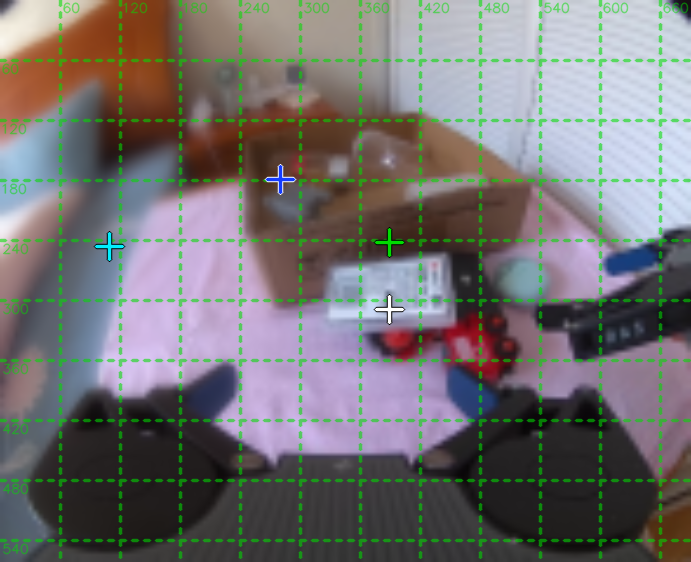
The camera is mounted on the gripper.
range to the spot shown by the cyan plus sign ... 50.0 cm
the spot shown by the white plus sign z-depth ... 20.0 cm
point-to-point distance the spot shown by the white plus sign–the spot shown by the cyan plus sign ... 57.1 cm
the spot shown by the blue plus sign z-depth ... 34.5 cm
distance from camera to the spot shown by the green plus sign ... 24.2 cm
